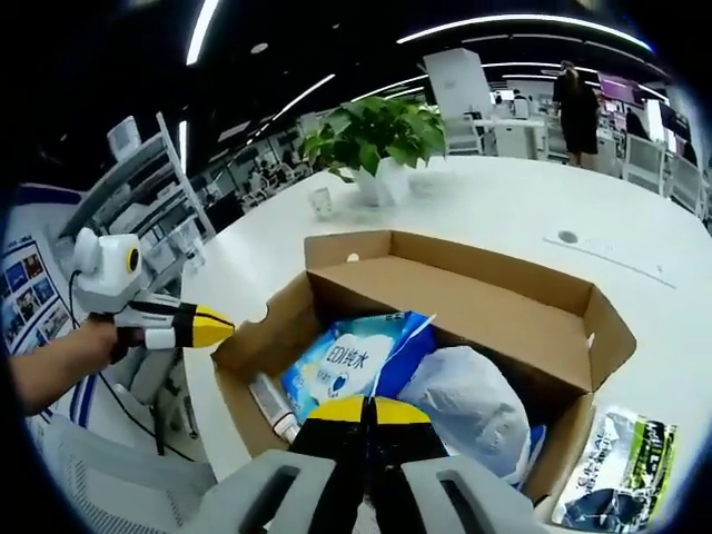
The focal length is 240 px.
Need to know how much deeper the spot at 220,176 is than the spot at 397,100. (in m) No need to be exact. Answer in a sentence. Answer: With the spot at 397,100 set to zero depth, the spot at 220,176 sits at 4.2 m.
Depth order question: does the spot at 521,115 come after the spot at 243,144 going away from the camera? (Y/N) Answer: N
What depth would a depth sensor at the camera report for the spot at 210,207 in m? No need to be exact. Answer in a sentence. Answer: Looking through the camera, the spot at 210,207 is about 2.0 m away.
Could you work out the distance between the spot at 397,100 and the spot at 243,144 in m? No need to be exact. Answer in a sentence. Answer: The spot at 397,100 and the spot at 243,144 sit about 6.1 m from each other.
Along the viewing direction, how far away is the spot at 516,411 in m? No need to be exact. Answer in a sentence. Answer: The range from the camera to the spot at 516,411 is 0.1 m.
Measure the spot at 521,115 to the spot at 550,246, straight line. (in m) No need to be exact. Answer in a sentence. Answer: The vector from the spot at 521,115 to the spot at 550,246 has a length of 5.3 m.
